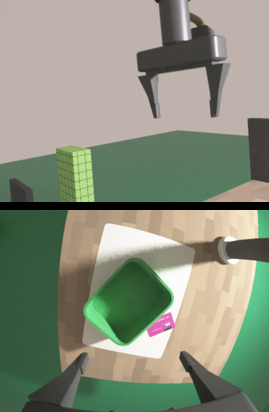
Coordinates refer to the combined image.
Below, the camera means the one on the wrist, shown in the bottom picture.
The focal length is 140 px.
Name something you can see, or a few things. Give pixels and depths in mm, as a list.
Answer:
- card [162, 324]: 425 mm
- bin [129, 302]: 394 mm

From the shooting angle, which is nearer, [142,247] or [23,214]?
[142,247]

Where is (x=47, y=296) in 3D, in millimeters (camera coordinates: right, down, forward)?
(-672, -117, 971)

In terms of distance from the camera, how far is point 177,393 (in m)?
1.399

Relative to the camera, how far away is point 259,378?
5.278ft

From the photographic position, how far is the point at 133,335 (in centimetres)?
36.2

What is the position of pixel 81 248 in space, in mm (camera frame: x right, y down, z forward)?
(-139, -168, 342)

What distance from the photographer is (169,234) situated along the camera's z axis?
1.146 ft

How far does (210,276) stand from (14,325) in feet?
4.956

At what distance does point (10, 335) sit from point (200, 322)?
157.8 centimetres

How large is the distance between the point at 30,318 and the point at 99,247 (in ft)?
3.505

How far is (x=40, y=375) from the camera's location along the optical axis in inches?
46.90

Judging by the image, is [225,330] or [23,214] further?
[23,214]

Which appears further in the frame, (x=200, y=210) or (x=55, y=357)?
(x=55, y=357)

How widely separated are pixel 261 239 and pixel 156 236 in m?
0.271

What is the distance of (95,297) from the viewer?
382 mm

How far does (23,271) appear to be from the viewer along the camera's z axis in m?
0.887

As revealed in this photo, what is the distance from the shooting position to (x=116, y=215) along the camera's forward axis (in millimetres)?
323
